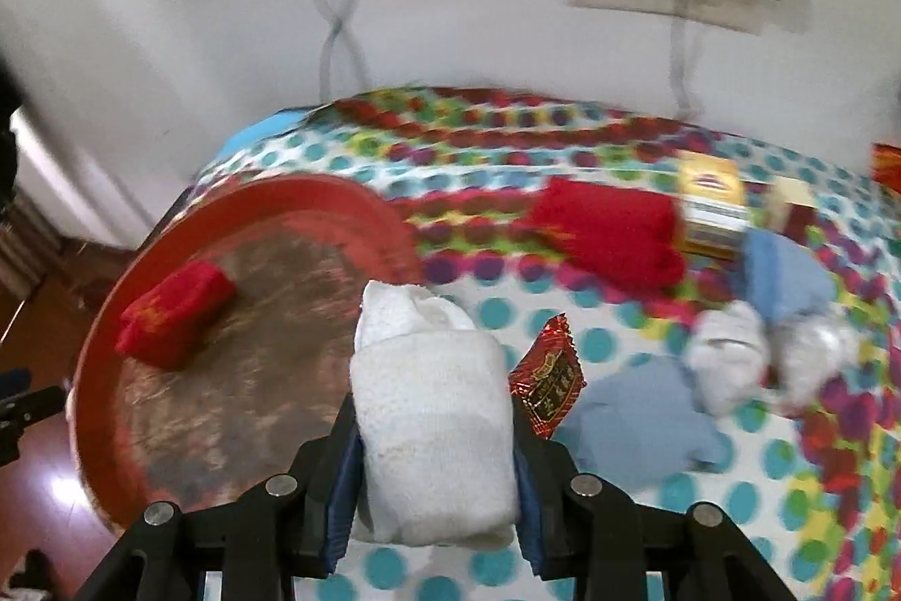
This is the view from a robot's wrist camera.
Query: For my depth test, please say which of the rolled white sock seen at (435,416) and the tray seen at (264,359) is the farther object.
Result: The tray.
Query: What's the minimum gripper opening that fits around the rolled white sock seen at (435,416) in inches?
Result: About 1.5 in.
